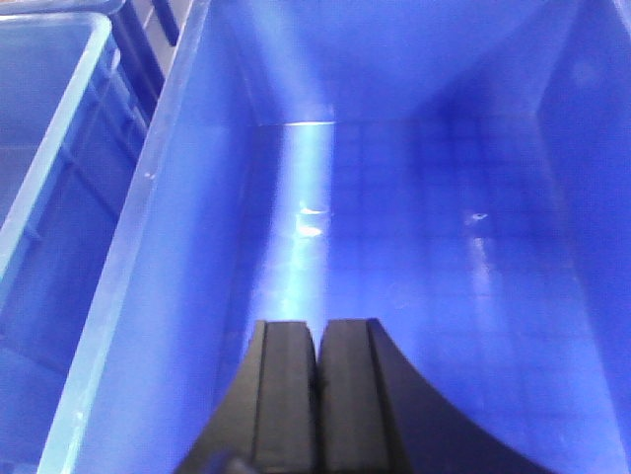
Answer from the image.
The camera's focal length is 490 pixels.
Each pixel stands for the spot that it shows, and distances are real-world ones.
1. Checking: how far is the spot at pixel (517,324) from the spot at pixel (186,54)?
about 13.4 inches
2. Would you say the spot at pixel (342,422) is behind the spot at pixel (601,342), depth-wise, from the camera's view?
no
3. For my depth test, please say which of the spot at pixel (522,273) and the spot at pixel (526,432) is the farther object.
the spot at pixel (522,273)
